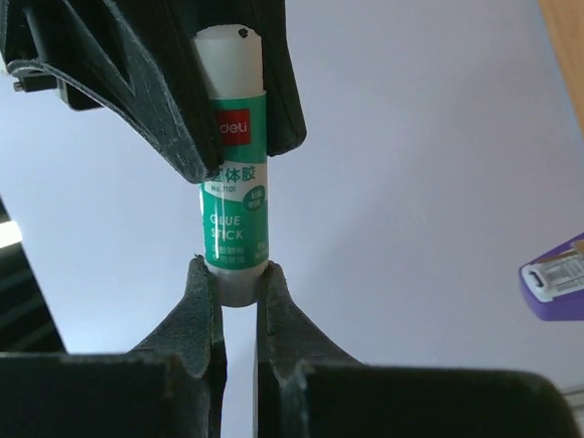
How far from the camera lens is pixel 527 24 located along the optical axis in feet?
2.015

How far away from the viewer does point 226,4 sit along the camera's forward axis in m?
0.119

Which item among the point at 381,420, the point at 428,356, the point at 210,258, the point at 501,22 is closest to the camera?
the point at 381,420

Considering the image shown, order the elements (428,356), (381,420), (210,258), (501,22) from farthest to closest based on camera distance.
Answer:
(428,356) > (501,22) > (210,258) > (381,420)

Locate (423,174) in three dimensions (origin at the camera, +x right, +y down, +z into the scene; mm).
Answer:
(193, -66, 670)

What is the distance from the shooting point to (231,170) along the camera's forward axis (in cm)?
11.1

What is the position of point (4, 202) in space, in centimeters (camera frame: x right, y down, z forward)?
(-54.0, -3.0, 76.3)

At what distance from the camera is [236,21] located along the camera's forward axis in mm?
119

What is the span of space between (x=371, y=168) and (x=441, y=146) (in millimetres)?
104

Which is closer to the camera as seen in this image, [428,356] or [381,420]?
[381,420]

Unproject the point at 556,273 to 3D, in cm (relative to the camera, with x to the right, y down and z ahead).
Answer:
(19.6, 4.1, 34.6)

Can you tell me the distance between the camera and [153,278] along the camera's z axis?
74.7 cm

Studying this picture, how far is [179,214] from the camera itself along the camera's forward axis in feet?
2.356

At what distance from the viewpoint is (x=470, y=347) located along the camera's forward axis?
0.710 meters

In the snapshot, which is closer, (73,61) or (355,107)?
(73,61)

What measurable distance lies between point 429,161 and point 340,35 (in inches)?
8.96

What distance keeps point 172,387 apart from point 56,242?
84.3cm

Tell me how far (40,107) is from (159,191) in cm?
26.3

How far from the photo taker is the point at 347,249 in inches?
27.88

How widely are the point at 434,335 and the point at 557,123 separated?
35.6 centimetres

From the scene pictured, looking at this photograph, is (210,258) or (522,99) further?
(522,99)

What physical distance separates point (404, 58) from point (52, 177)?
616mm

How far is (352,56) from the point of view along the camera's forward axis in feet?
2.141
